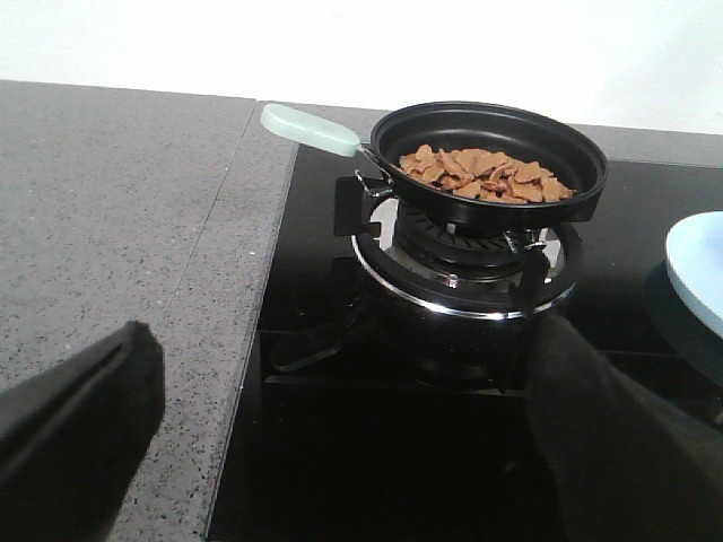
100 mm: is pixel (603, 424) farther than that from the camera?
Nope

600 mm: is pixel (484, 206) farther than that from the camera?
Nope

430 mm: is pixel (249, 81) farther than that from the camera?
Yep

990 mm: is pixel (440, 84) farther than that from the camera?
Nope

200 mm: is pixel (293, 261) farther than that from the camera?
Yep

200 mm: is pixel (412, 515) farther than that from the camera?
Yep

